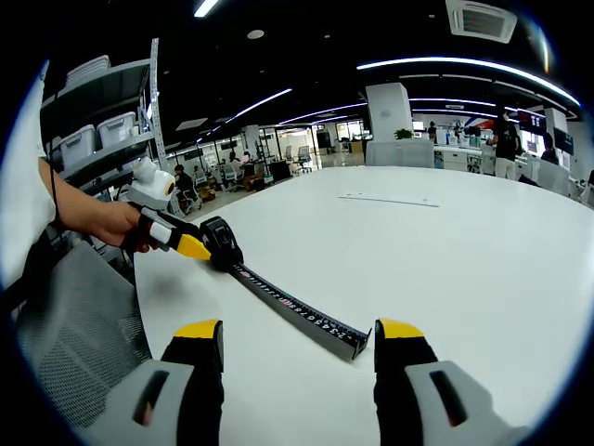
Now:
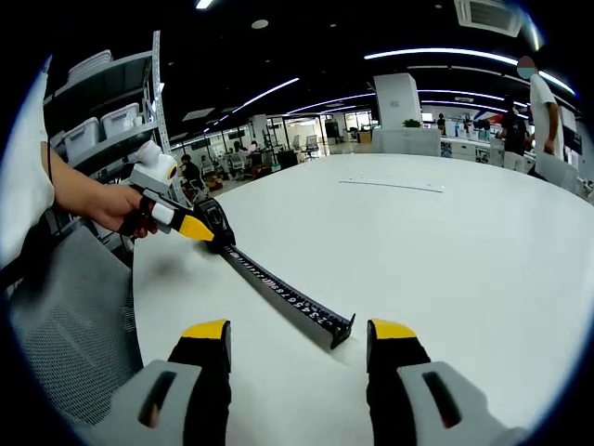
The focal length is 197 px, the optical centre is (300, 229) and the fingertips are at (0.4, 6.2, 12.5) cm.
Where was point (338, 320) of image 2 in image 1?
[356, 334]
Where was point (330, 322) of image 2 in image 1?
[350, 337]
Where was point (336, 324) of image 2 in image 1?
[354, 338]
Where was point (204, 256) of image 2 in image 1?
[212, 274]
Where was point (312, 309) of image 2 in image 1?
[331, 326]
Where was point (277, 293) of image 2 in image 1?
[295, 312]
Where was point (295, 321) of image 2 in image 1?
[317, 338]
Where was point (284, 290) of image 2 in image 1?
[302, 309]
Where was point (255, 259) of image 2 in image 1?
[266, 278]
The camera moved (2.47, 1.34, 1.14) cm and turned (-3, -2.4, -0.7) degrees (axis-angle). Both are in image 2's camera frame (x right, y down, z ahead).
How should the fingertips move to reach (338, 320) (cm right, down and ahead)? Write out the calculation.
Match in image 1: (356, 334)
Lens distortion: too large to triangulate
Depth ≈ 14.0 cm
Right of the camera ≈ 3.0 cm
Down from the camera ≈ 7.0 cm
Offset = (right, down, depth) − fingertips = (3.0, 7.0, 14.0) − (0.4, 6.2, 12.5) = (2.6, 0.8, 1.5) cm
If I closed now, would that point be between the fingertips? maybe
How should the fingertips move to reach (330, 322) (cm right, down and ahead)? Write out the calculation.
Match in image 1: (350, 337)
Lens distortion: too large to triangulate
Depth ≈ 13.9 cm
Right of the camera ≈ 2.4 cm
Down from the camera ≈ 7.2 cm
Offset = (right, down, depth) − fingertips = (2.4, 7.2, 13.9) − (0.4, 6.2, 12.5) = (2.0, 1.0, 1.4) cm
If I closed now, would that point be between the fingertips? maybe
